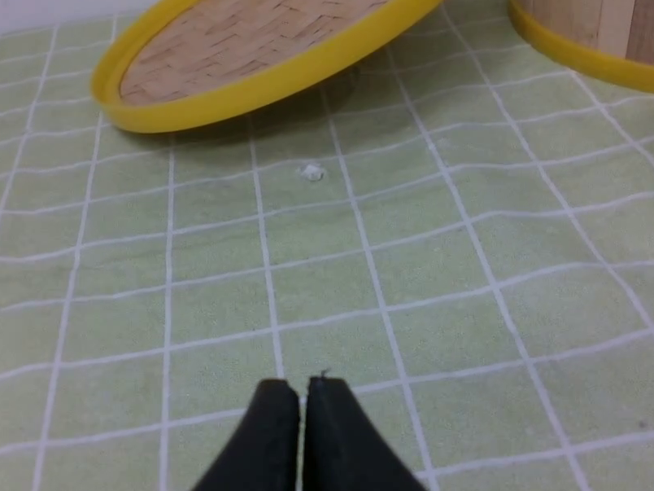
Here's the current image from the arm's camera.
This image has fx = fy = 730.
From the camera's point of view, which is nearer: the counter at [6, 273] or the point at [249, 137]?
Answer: The counter at [6, 273] is closer to the camera.
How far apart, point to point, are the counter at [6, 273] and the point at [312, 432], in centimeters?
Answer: About 31.0 centimeters apart.
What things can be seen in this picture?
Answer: There is a yellow-rimmed woven tray, part of a wooden-looking object with a yellow band, a small whitish bit on a green gridded surface, and the dark tips of the gripper.
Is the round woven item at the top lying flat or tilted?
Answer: It is tilted, with one side raised off the surface.
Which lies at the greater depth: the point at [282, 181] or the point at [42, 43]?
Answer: The point at [42, 43] is deeper.
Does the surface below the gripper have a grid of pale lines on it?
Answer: Yes, it does.
